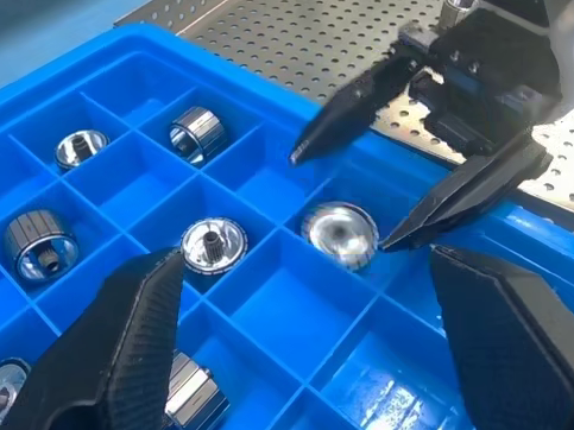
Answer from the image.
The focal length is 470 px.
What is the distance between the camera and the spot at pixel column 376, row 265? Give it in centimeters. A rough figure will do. approx. 24cm
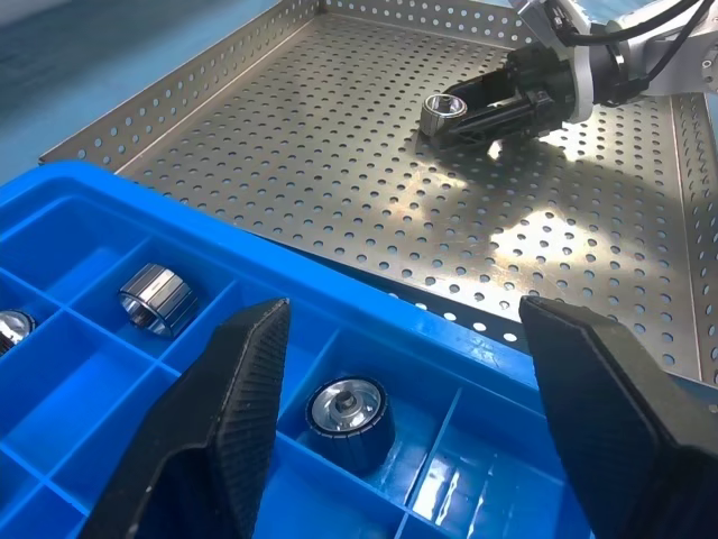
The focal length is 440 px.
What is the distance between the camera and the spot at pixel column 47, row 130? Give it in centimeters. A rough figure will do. approx. 35cm
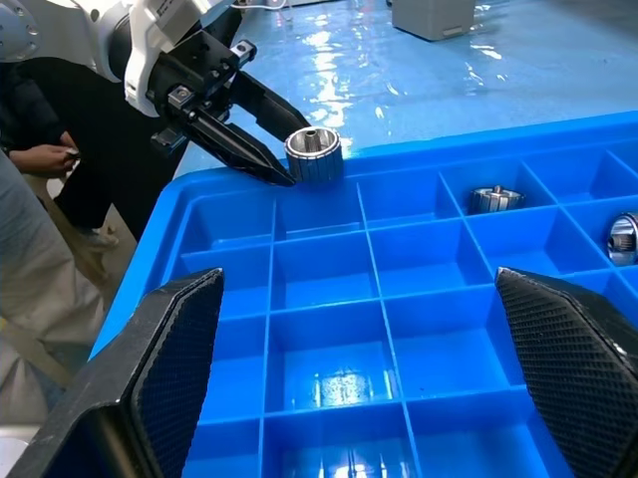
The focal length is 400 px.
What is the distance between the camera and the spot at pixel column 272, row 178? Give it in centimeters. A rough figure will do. approx. 24cm
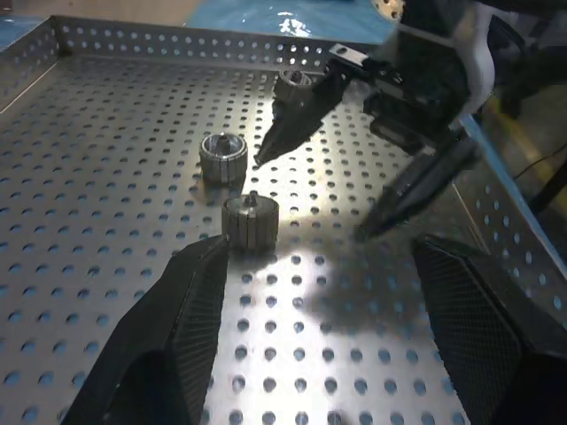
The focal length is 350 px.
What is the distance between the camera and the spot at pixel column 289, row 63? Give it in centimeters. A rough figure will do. approx. 39cm
